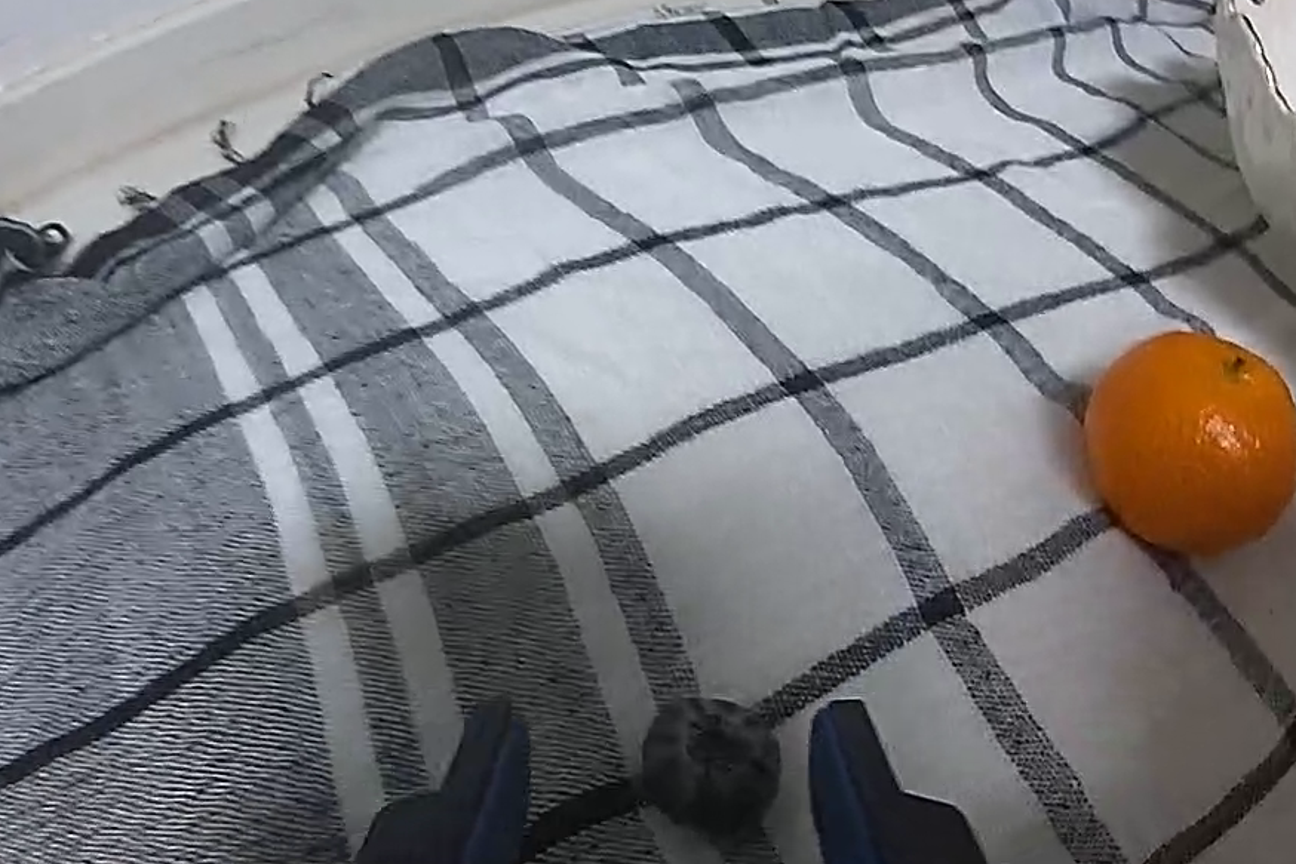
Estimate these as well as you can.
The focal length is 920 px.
How far does the small dark wrinkled fruit at [709, 763] lie from the point of view of this shot (m)? Roughly 0.132 m.
How far does the checked cloth at [528, 406] lie from the point of view of this shot (m)? Roughly 0.198 m.
Find the true width of the small dark wrinkled fruit at [709, 763]. I need it in m. Roughly 0.022 m.
For the log: distance between the small dark wrinkled fruit at [709, 763] and the checked cloth at [528, 406] (m)? Roughly 0.096 m.
